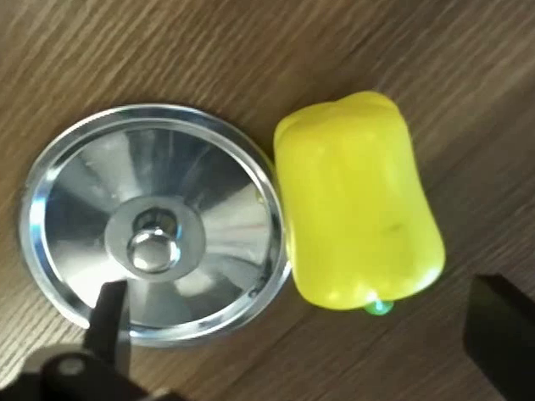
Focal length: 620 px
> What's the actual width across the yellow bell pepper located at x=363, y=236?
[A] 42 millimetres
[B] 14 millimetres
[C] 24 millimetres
A
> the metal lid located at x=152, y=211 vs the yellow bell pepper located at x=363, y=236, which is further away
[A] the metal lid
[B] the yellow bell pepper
A
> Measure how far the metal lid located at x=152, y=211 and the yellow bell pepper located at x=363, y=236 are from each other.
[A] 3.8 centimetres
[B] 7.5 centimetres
B
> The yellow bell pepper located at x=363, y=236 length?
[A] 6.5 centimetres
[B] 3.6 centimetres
A
